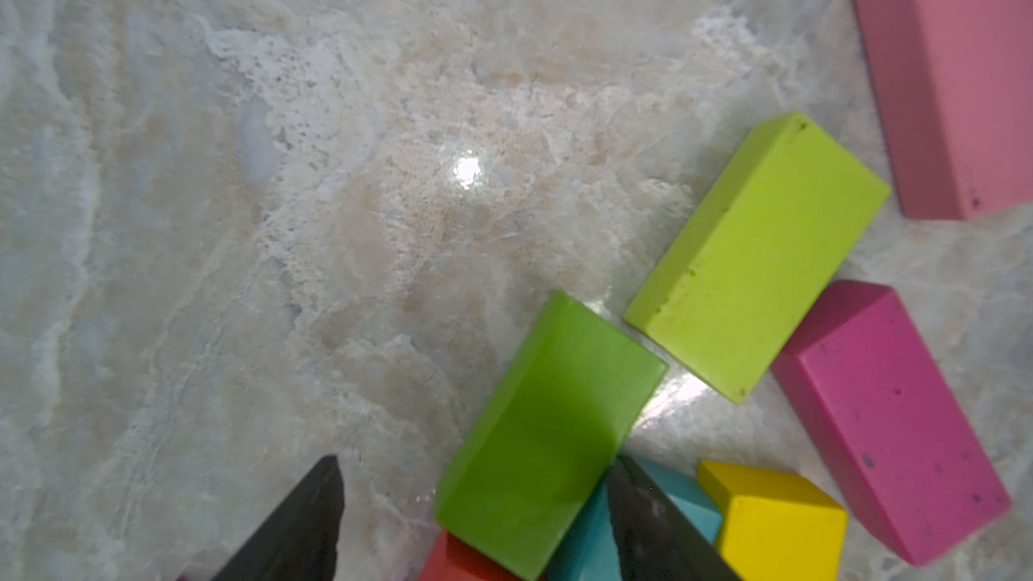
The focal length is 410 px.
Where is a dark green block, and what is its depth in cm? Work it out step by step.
Position in the image: (546, 438)
Edge pixels: (476, 548), (614, 327)
Size in the image = sqrt((614 - 476)^2 + (548 - 327)^2) = 261 px
Physical size ≈ 6.1 cm
Distance from the camera = focal length * physical size / size in the image = 410 * 6.1 / 261 = 9.6 cm
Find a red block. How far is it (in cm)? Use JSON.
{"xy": [465, 569], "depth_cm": 10.1}
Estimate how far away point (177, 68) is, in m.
0.105
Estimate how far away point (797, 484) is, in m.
0.111
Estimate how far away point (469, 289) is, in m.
0.109
